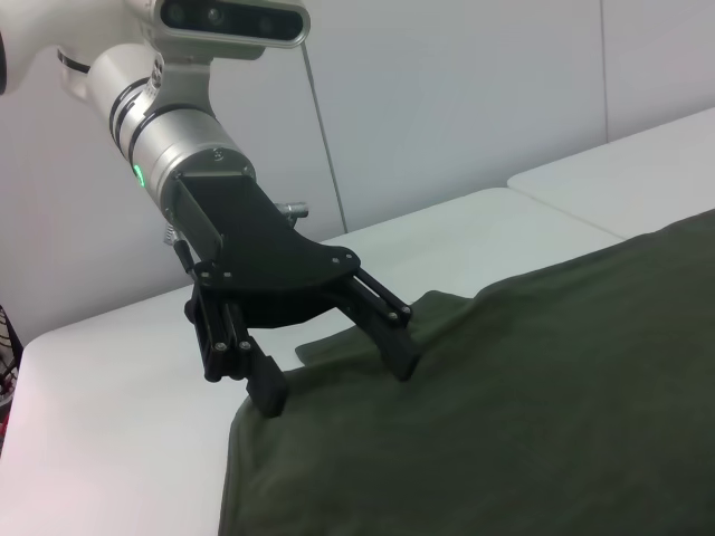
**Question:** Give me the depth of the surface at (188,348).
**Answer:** It's 64.6cm away.

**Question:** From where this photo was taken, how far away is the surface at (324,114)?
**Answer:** I'd estimate 81.7cm.

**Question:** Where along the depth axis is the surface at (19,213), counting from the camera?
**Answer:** Close to 72.7cm.

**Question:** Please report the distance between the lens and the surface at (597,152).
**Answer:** Approximately 90.3cm.

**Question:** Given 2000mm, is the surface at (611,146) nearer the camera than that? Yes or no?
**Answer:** yes

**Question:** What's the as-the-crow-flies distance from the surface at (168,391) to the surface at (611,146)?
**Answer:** roughly 65.3cm

